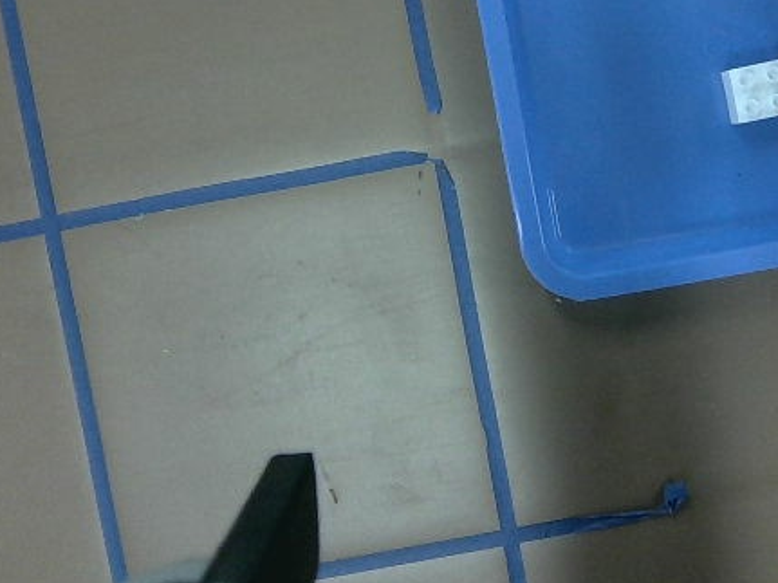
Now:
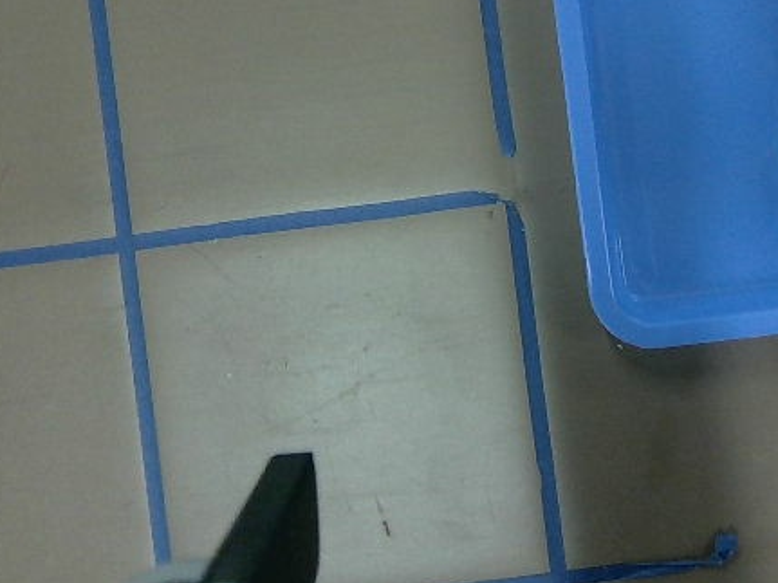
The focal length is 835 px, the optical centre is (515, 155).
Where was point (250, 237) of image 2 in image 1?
[176, 210]
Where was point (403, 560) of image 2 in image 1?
[352, 525]
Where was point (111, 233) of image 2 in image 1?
[34, 215]
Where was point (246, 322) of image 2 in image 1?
[178, 296]
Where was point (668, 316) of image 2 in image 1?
[603, 267]
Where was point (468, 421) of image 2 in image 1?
[409, 383]
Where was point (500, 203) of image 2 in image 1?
[429, 162]
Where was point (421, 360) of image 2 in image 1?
[358, 325]
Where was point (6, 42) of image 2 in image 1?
out of view
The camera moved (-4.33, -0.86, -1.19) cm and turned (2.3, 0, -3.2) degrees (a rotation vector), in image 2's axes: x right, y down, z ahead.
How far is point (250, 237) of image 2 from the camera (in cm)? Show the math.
Match in image 1: (176, 210)
Lens distortion: small
Corrected for the turn = (176, 210) rotated by (-2.3, 0, 3.2) degrees = (171, 225)
Disparity in x = 171 − 250 = -79 px
Pixels from centre = 171 − 515 = -344 px
Depth = (focal length × move right − pixels from centre × move ahead) ÷ disparity = (835 × (-4.33) − (-344) × (-1.19)) ÷ (-79) = (-3615.55 − 409.36) ÷ (-79) = -4024.91 ÷ (-79) = 50.9 cm
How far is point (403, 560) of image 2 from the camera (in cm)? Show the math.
Match in image 1: (352, 525)
Lens distortion: small
Corrected for the turn = (352, 525) rotated by (-2.3, 0, 3.2) degrees = (327, 556)
Disparity in x = 327 − 403 = -76 px
Pixels from centre = 327 − 515 = -188 px
Depth = (focal length × move right − pixels from centre × move ahead) ÷ disparity = (835 × (-4.33) − (-188) × (-1.19)) ÷ (-76) = (-3615.55 − 223.72) ÷ (-76) = -3839.27 ÷ (-76) = 50.5 cm
